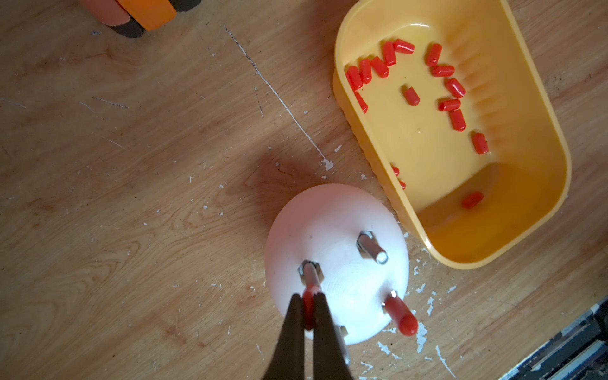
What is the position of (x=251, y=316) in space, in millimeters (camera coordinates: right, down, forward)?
(-64, 140, 240)

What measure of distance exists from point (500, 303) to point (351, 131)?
285mm

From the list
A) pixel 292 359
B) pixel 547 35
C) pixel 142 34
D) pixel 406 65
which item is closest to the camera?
pixel 292 359

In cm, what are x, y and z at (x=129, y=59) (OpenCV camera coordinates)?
(-18.1, -11.8, 21.5)

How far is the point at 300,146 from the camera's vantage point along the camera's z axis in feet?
0.78

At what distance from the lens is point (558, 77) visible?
0.892 feet

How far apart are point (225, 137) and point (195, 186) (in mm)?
58

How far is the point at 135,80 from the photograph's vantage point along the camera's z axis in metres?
0.22

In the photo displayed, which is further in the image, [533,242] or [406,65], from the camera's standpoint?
[533,242]

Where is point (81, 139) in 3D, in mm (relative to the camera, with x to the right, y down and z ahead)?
(-227, -42, 214)

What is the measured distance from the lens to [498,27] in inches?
7.80

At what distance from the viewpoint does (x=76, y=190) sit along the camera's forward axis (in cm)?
21.5

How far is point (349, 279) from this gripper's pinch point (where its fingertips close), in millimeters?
49

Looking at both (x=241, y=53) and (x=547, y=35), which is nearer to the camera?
(x=241, y=53)

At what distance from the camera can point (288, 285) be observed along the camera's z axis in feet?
0.49

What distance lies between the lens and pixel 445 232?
0.25 m

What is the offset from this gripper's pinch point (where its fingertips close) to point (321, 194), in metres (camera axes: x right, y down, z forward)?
(0.011, -0.043, 0.071)

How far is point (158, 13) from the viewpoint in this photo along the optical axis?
0.20 metres

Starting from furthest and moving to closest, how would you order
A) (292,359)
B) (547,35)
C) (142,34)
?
(547,35)
(142,34)
(292,359)

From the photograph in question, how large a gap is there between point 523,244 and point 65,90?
548mm

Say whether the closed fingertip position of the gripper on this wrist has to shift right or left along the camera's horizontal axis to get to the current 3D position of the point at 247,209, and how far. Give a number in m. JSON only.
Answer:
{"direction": "left", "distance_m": 0.067}

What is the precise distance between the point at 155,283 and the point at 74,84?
0.20 metres

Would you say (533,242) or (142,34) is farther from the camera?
(533,242)

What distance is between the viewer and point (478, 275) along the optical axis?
0.886 ft

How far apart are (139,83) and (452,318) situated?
441 mm

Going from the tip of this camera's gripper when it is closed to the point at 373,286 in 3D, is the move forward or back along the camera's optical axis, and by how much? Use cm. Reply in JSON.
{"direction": "forward", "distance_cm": 4.2}

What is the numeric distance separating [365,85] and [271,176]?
0.466 ft
